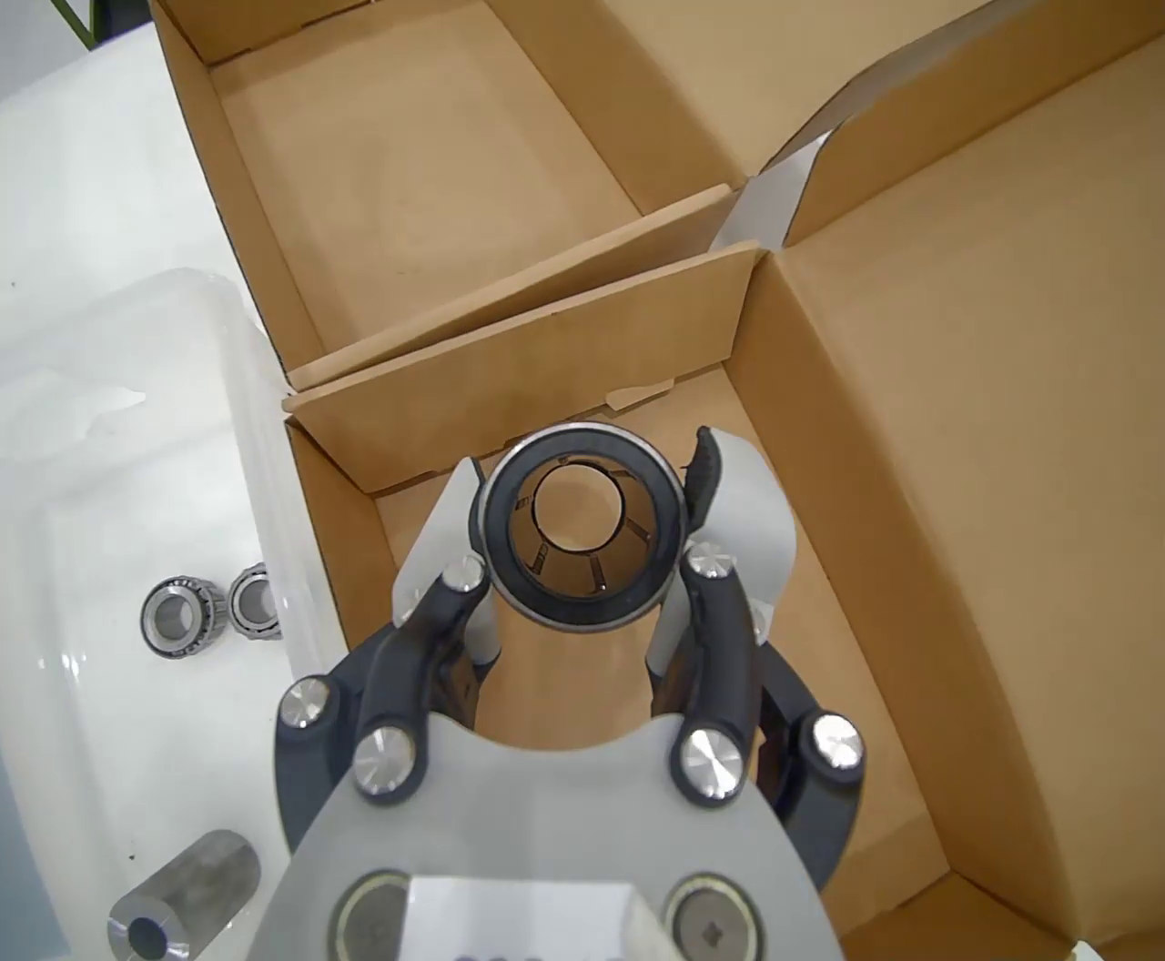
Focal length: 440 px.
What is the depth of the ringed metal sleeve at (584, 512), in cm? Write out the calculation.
Physical size ≈ 5.1 cm
Endpoints: (552, 628), (610, 425)
Size in pixels = √((610 − 552)² + (628 − 425)²) = 211 px
Depth = focal length × physical size / size in pixels = 440 × 5.1 / 211 = 10.6 cm
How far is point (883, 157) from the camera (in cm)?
13.8
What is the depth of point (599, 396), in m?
0.213
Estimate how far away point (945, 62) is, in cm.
11.2
